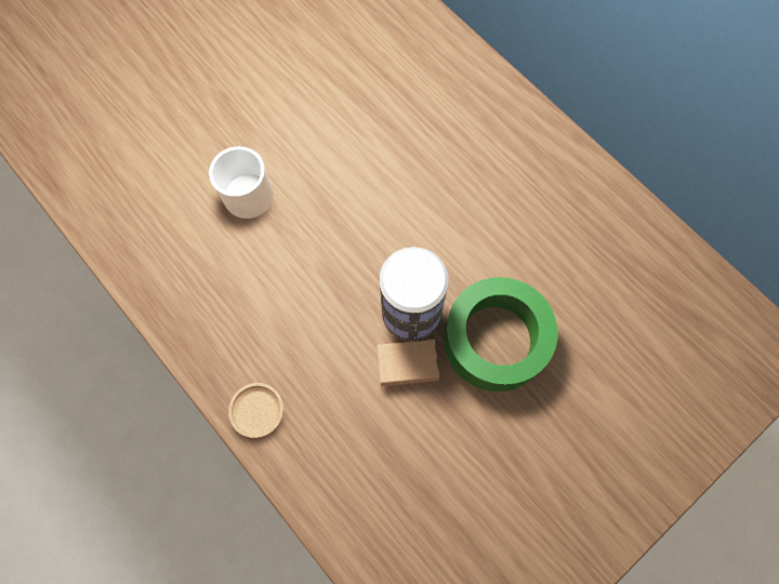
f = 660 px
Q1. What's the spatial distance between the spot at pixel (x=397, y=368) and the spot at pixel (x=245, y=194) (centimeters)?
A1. 25.2 centimetres

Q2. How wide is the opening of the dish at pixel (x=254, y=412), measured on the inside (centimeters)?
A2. 5.2 centimetres

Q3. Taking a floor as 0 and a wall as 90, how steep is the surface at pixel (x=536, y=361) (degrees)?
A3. 0 deg

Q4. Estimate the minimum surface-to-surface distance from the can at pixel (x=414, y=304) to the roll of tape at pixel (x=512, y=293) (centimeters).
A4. 0.8 centimetres

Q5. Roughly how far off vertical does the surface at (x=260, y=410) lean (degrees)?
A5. 90 deg

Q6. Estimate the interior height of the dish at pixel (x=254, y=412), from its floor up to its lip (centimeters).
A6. 0.7 centimetres

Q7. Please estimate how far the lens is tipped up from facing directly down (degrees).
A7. 18 deg

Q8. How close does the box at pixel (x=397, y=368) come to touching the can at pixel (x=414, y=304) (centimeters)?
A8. 0.4 centimetres

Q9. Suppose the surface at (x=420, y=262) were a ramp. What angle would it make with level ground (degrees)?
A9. 0 deg

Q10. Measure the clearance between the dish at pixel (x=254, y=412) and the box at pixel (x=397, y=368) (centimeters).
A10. 10.6 centimetres

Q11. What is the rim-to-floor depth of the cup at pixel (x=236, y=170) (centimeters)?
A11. 5.9 centimetres

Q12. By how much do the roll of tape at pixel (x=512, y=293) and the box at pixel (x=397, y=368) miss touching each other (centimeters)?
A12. 1.2 centimetres

